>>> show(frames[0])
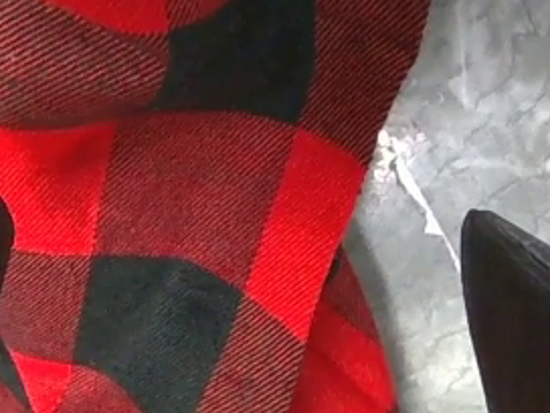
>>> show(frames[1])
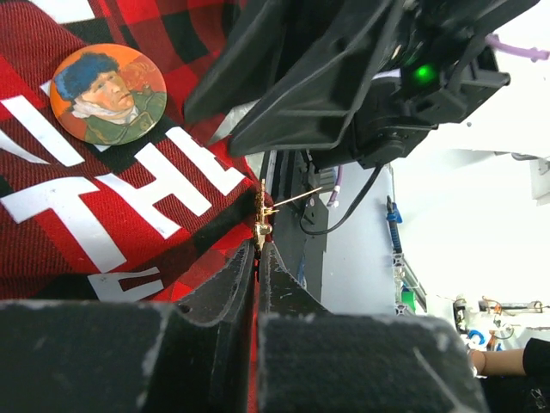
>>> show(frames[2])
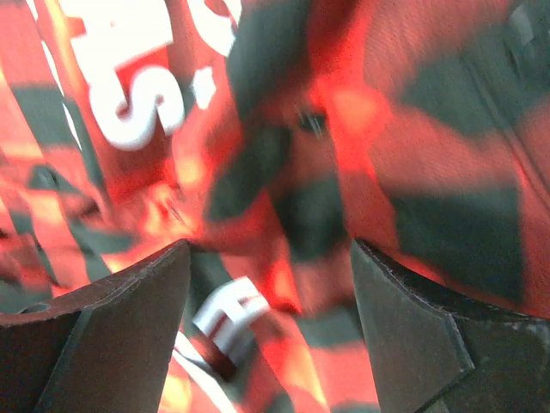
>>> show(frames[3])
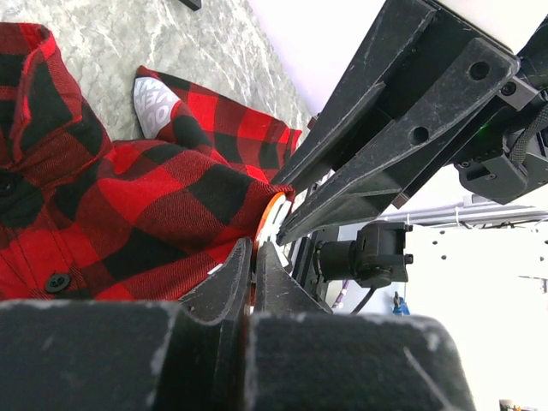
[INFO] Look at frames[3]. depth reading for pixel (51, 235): 8 inches
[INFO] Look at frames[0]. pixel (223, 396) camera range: 7 inches
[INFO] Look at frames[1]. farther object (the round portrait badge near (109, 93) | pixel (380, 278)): Pixel (380, 278)
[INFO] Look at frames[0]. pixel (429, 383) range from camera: 9 inches
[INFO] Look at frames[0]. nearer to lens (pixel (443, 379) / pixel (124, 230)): Pixel (124, 230)
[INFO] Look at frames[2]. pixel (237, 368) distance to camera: 8 inches
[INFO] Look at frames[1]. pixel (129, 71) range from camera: 5 inches
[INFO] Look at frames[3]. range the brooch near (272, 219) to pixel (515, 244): 15 inches
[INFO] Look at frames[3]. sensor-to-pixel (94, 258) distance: 8 inches
